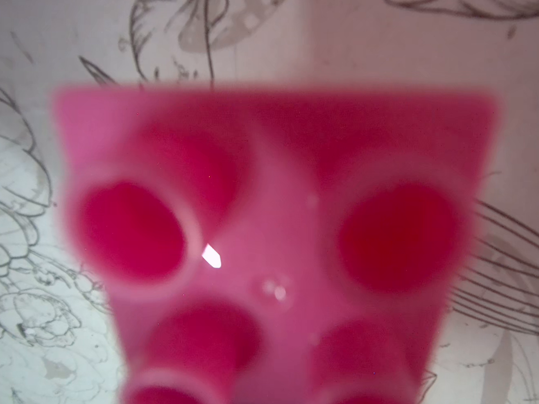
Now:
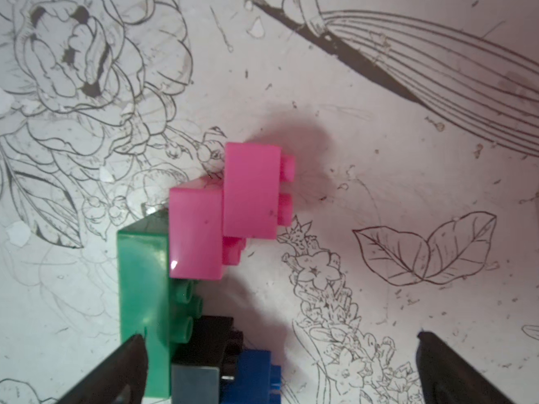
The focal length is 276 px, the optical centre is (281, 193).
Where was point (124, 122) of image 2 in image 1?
out of view
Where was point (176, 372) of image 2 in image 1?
out of view
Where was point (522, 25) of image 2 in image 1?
[522, 180]
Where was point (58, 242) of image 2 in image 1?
out of view
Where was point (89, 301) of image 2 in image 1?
out of view
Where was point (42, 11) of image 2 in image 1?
out of view
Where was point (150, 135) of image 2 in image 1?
[11, 258]
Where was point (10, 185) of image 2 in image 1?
out of view
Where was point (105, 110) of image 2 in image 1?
out of view
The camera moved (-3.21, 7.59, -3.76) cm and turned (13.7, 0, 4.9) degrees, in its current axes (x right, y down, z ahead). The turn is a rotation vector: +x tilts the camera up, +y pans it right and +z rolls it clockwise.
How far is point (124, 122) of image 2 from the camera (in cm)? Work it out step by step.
Same point in image 1: out of view, so can't triangulate
Depth ≈ 12.5 cm
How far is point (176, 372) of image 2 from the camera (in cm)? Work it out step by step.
Same point in image 1: out of view, so can't triangulate
Depth ≈ 10.9 cm
